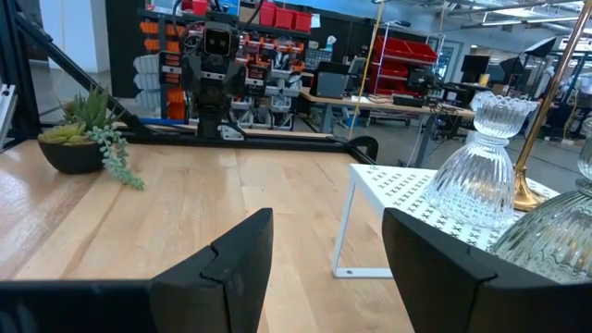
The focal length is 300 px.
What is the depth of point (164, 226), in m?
0.401
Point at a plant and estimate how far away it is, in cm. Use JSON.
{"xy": [105, 135], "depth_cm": 51.0}
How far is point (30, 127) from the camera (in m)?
0.611
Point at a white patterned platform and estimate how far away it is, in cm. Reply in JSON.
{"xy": [391, 185], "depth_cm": 27.7}
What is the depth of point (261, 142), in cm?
75.5
